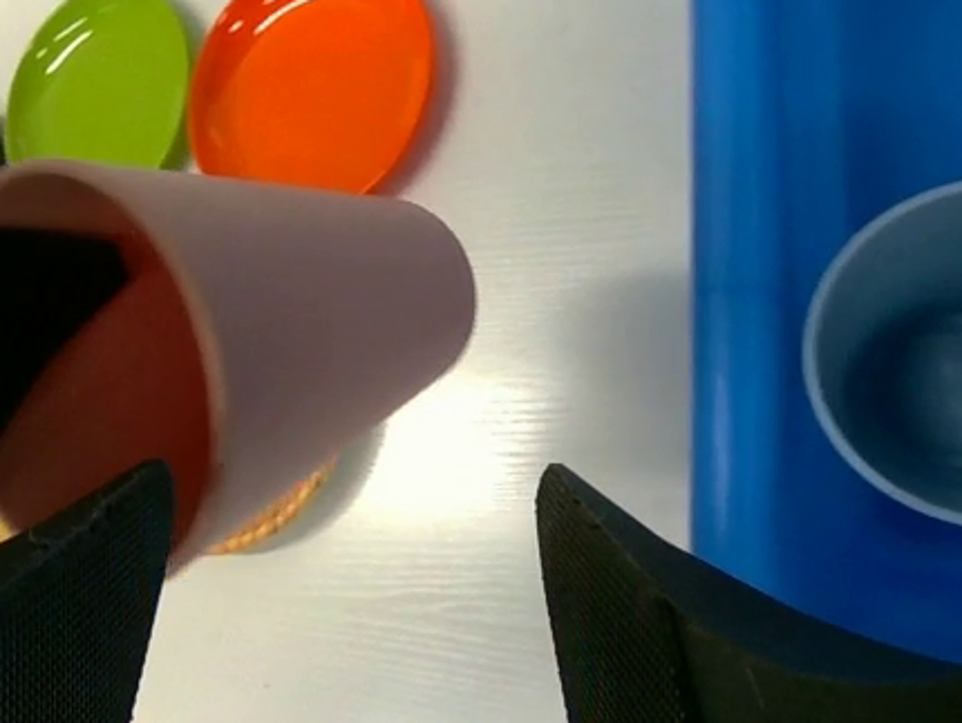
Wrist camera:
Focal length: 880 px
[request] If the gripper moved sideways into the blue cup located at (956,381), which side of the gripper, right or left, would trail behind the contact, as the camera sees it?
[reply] left
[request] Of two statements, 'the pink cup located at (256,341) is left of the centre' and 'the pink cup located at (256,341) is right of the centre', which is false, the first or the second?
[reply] the second
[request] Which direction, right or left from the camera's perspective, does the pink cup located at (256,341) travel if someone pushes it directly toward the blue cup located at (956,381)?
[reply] right
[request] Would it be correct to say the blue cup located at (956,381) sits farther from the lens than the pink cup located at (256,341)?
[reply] yes
